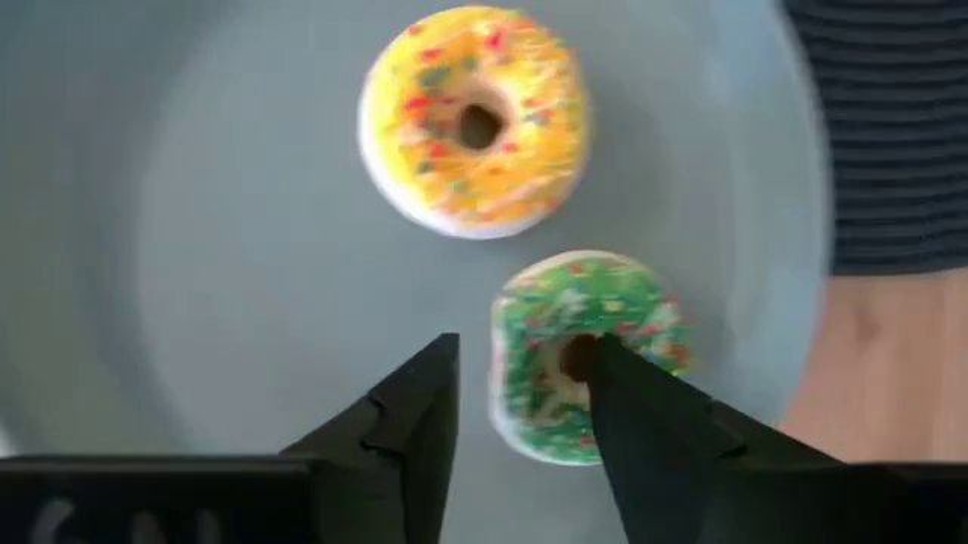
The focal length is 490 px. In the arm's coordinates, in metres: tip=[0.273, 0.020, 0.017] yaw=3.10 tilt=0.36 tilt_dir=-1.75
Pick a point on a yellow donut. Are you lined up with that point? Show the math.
Yellow donut: at (472, 117)
Where the gripper would land: (533, 361)
Offset right in the picture ≈ -0.012 m
Offset up in the picture ≈ 0.056 m
Picture right, in the arm's axes = (cos(yaw), sin(yaw)) = (cos(3.10), sin(3.10)) = (-0.999, 0.042)
Picture up, in the arm's axes = (-sin(yaw), cos(yaw)) = (-0.042, -0.999)
Move = offset right × picture right + offset up × picture up = -0.012 × (-0.999, 0.042) + 0.056 × (-0.042, -0.999) = (0.010, -0.056) m
Target = tip + move = (0.273, 0.020) + (0.010, -0.056) = (0.283, -0.036) m
Distance to move = √(0.010² + (-0.056)²) = 0.057 m
Lined up (within 0.02 m)? 0.057 ≥ 0.02, so no
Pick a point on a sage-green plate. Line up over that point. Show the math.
Sage-green plate: at (227, 227)
Where the gripper would land: (533, 361)
Offset right in the picture ≈ -0.076 m
Offset up in the picture ≈ 0.033 m
Picture right, in the arm's axes = (cos(yaw), sin(yaw)) = (cos(3.10), sin(3.10)) = (-0.999, 0.042)
Picture up, in the arm's axes = (-sin(yaw), cos(yaw)) = (-0.042, -0.999)
Move = offset right × picture right + offset up × picture up = -0.076 × (-0.999, 0.042) + 0.033 × (-0.042, -0.999) = (0.075, -0.036) m
Target = tip + move = (0.273, 0.020) + (0.075, -0.036) = (0.348, -0.016) m
Distance to move = √(0.075² + (-0.036)²) = 0.083 m
Lined up before the move (within 0.02 m)? 0.083 ≥ 0.02, so no
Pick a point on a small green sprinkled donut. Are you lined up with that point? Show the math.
Small green sprinkled donut: at (583, 355)
Where the gripper would land: (533, 361)
Offset right in the picture ≈ 0.011 m
Offset up in the picture ≈ 0.001 m
Picture right, in the arm's axes = (cos(yaw), sin(yaw)) = (cos(3.10), sin(3.10)) = (-0.999, 0.042)
Picture up, in the arm's axes = (-sin(yaw), cos(yaw)) = (-0.042, -0.999)
Move = offset right × picture right + offset up × picture up = 0.011 × (-0.999, 0.042) + 0.001 × (-0.042, -0.999) = (-0.011, -0.001) m
Target = tip + move = (0.273, 0.020) + (-0.011, -0.001) = (0.262, 0.019) m
Distance to move = √((-0.011)² + (-0.001)²) = 0.011 m
Lined up (within 0.02 m)? 0.011 < 0.02, so yes
